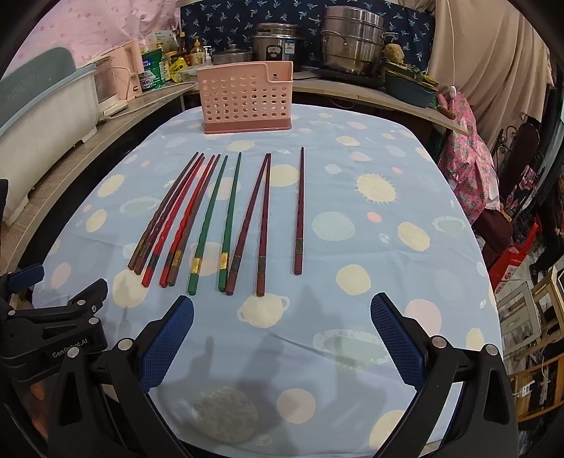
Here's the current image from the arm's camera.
Depth to the point at [302, 90], please.
23.4 inches
depth from camera for the point at [251, 403]
5.2 inches
What's the as-the-crow-flies distance from the point at [251, 403] to the point at [111, 204]?
13.6 inches
Estimate how far the point at [188, 139] lies from the point at [219, 413] in the physical scene.
18.2 inches
Camera-to-point at [111, 204] range?
10.7 inches
Tell me how far into the scene the point at [151, 111] sits, measured from the camera.
16.9 inches
The point at [110, 321] — depth?
6.4 inches
how far apart the point at [151, 111] and the point at [302, 90]
18.4 inches
